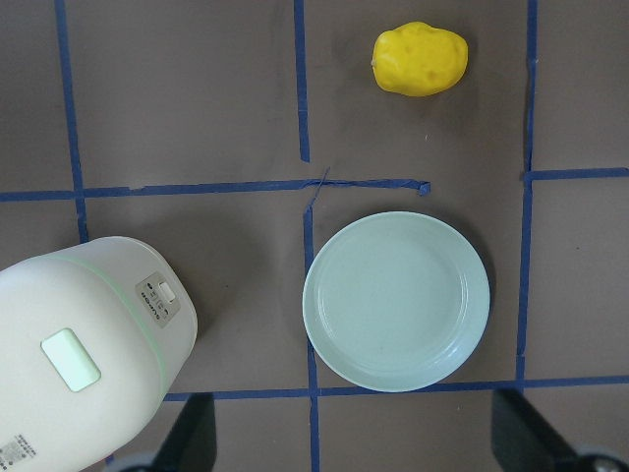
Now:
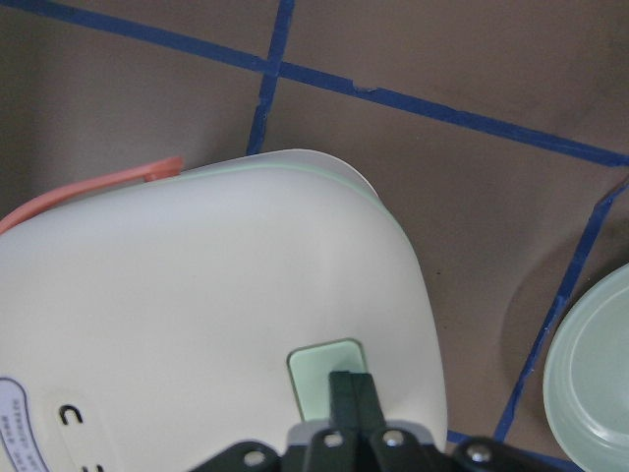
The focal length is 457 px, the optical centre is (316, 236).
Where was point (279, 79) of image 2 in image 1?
[85, 199]
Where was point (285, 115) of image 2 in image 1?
[96, 219]
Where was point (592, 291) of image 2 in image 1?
[312, 268]
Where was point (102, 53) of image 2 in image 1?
out of view
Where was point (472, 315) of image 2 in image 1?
[259, 306]
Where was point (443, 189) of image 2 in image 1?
[207, 233]
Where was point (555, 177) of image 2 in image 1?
[271, 205]
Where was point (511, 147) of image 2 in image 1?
[237, 196]
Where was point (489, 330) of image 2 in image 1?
[274, 313]
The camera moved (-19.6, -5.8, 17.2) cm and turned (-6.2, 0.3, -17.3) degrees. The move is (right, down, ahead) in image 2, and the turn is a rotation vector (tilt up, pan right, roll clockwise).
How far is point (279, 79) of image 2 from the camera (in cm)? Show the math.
In image 1: (85, 199)
Lens distortion: small
With the camera's turn undone = (85, 199) rotated by (6.2, -0.3, 17.3) degrees = (106, 79)
Shift in x = 106 - 279 = -173 px
Pixels from centre = 106 - 316 = -210 px
Depth = (focal length · move right - pixels from centre · move ahead) / shift = (457 · (-19.6) - (-210) · 17.2) / (-173) = (-8957.2 - (-3612)) / (-173) = -5345.2 / (-173) = 30.9 cm
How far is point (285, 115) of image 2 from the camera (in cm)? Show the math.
In image 1: (96, 219)
Lens distortion: small
With the camera's turn undone = (96, 219) rotated by (6.2, -0.3, 17.3) degrees = (112, 103)
Shift in x = 112 - 285 = -173 px
Pixels from centre = 112 - 316 = -204 px
Depth = (focal length · move right - pixels from centre · move ahead) / shift = (457 · (-19.6) - (-204) · 17.2) / (-173) = (-8957.2 - (-3508.8)) / (-173) = -5448.4 / (-173) = 31.5 cm
